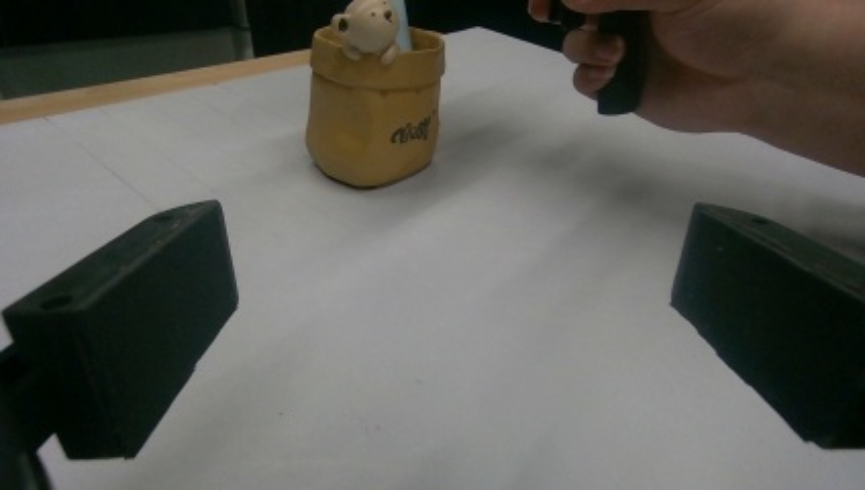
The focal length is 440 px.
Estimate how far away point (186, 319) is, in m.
0.073
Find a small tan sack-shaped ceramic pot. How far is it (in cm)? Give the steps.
Position in the image: (374, 99)
Opposite edges: (370, 187), (377, 57)
Size in the image = sqrt((377 - 370)^2 + (187 - 57)^2) = 130 px
Actual size ≈ 7.2 cm
Distance from the camera = focal length * actual size / size in the image = 440 * 7.2 / 130 = 24.4 cm
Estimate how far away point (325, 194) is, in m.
0.259
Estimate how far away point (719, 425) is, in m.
0.164
